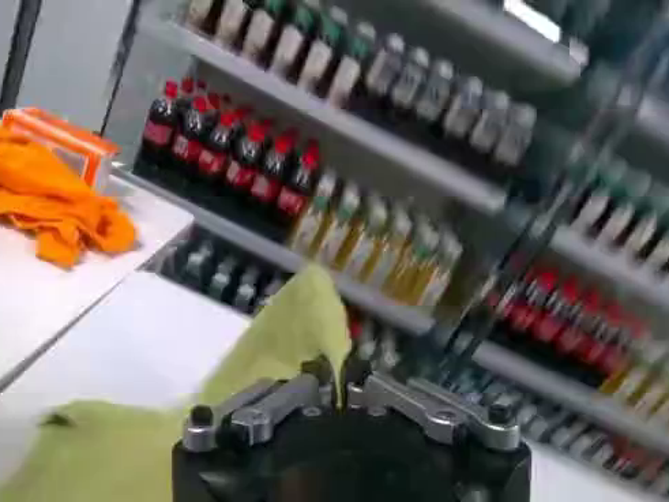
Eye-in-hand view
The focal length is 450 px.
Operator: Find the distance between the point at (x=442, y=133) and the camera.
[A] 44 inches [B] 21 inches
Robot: A
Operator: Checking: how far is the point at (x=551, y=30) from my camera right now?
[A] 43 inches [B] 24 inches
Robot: A
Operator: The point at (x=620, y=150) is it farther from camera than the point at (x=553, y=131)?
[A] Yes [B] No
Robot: A
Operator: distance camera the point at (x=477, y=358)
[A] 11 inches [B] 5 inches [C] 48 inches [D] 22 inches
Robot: C
